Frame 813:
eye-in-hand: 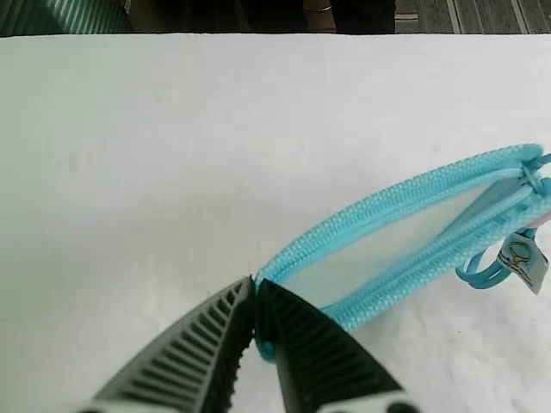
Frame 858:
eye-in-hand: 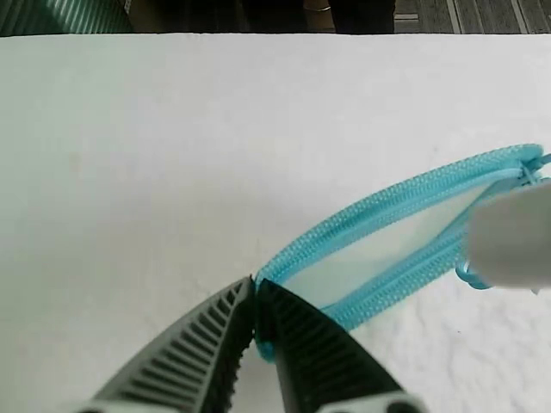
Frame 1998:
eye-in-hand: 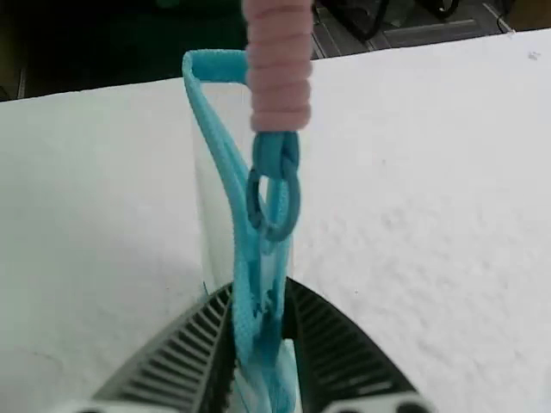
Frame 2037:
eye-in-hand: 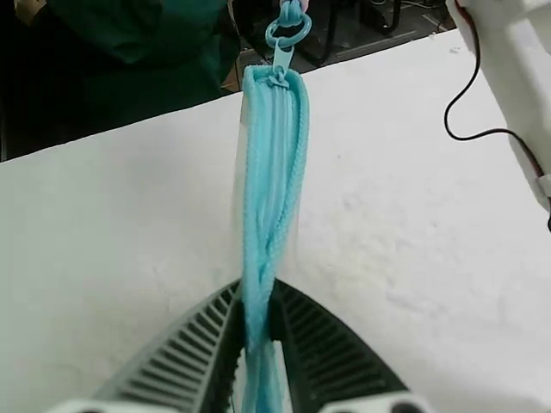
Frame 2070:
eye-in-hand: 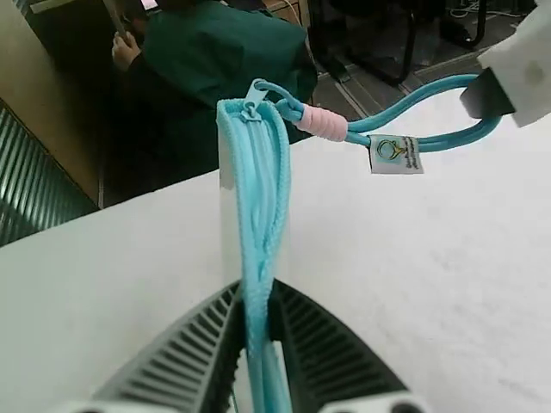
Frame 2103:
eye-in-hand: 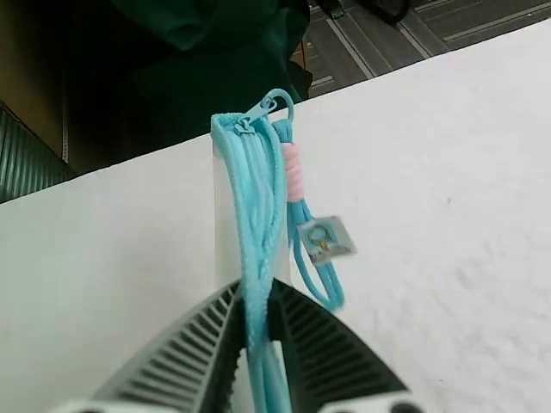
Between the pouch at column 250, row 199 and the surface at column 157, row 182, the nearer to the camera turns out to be the pouch at column 250, row 199.
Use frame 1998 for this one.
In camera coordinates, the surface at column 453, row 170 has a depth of 42.0 cm.
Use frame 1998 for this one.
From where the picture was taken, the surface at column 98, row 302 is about 32.5 cm away.
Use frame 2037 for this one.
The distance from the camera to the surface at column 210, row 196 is 44.7 cm.
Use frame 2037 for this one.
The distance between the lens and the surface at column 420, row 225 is 41.6 cm.
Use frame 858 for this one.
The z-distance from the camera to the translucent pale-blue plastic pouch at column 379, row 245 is 31.0 cm.
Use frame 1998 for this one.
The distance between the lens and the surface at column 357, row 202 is 39.4 cm.
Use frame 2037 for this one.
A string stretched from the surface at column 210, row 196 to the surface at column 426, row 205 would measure 24.3 cm.
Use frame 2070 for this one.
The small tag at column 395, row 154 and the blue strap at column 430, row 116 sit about 32.9 cm from each other.
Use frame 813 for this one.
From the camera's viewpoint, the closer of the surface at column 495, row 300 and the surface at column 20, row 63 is the surface at column 495, row 300.
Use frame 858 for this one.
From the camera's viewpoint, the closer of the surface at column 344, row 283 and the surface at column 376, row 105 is the surface at column 344, row 283.
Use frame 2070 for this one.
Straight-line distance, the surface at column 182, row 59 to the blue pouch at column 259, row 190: 75.0 cm.
